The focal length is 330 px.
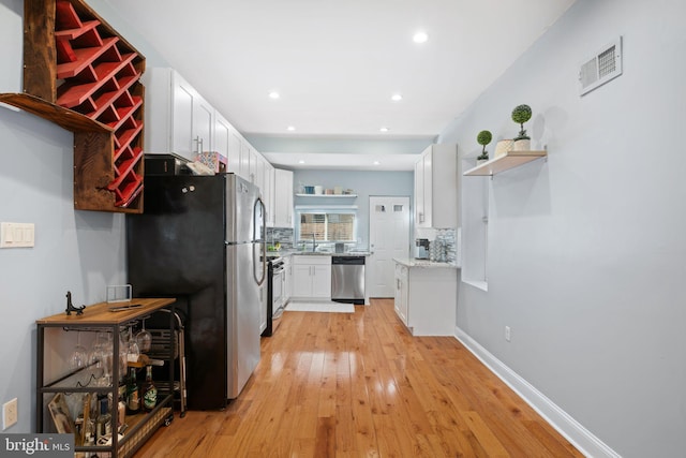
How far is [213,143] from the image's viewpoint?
10.6 ft

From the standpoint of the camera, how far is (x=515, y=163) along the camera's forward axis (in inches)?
104

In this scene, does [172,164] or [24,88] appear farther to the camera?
[172,164]

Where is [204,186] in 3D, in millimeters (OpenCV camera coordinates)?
(-990, -306, 2352)

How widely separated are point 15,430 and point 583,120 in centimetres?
348

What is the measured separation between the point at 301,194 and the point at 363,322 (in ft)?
9.58

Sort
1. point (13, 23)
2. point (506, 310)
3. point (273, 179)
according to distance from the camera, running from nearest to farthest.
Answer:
1. point (13, 23)
2. point (506, 310)
3. point (273, 179)

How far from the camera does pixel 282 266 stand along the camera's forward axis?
506cm

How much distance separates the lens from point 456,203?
419cm

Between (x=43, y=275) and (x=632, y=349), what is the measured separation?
10.0 feet

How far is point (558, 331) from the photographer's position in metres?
2.22

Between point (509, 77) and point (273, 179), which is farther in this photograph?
point (273, 179)

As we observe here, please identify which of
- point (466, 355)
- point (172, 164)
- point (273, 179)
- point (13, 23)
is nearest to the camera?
point (13, 23)

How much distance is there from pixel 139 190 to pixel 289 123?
108 inches

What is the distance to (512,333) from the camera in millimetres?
2775

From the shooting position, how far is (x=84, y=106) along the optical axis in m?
1.83

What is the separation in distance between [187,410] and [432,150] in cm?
371

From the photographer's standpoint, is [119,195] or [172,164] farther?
[172,164]

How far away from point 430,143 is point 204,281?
13.5ft

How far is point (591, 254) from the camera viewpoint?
1.95m

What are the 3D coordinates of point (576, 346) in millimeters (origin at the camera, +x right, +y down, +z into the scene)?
(1453, 735, 2055)

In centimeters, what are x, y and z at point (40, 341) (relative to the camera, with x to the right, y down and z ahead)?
(-152, 56, 165)

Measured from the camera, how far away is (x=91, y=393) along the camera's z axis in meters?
1.76
